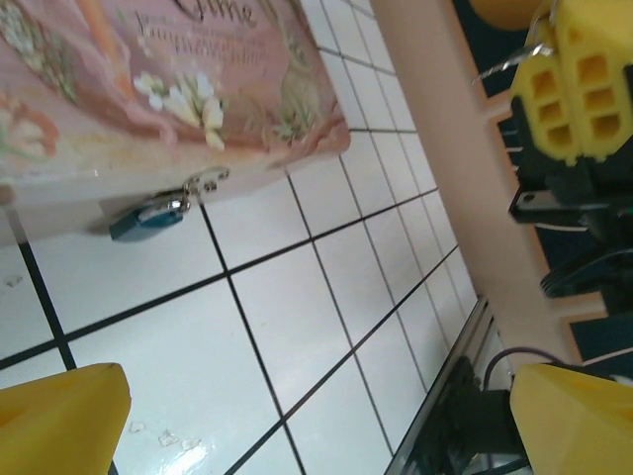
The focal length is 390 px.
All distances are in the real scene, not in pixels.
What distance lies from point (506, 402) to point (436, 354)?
9.1 centimetres

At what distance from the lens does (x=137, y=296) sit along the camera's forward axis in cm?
19.6

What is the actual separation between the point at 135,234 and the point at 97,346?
53mm

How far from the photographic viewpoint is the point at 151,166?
12.4 cm

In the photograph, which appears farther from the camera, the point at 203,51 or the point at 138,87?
the point at 203,51

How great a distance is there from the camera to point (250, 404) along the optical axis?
0.760ft

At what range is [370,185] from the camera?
0.45 m

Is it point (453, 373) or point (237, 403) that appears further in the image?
point (453, 373)

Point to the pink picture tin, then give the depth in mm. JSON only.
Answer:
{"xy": [149, 89], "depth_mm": 134}

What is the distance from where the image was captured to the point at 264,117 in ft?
0.59

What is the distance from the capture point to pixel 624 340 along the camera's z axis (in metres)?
0.60

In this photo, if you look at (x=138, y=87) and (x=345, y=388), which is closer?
(x=138, y=87)

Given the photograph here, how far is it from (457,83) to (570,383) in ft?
2.18

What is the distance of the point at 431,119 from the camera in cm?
67.7

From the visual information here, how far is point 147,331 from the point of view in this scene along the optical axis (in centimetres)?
19.5

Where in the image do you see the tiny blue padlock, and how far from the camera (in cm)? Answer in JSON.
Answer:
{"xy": [146, 221], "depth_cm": 17.4}

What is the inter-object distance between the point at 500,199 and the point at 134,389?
62.6 cm

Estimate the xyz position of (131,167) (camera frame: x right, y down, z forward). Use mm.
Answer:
(-56, -22, 118)

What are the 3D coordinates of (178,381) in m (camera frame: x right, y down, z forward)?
(-0.070, 0.073, 0.200)
